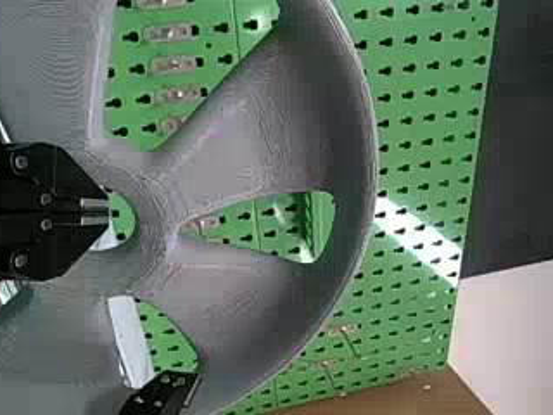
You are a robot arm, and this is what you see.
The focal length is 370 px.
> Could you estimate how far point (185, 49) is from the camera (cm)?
61.7 centimeters
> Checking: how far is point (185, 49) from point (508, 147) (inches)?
30.8 inches
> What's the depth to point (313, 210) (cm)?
71.1 centimeters
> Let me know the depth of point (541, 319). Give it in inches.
47.6 inches
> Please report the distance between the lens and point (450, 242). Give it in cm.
90.2 centimeters
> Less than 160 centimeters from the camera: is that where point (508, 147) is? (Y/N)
Y
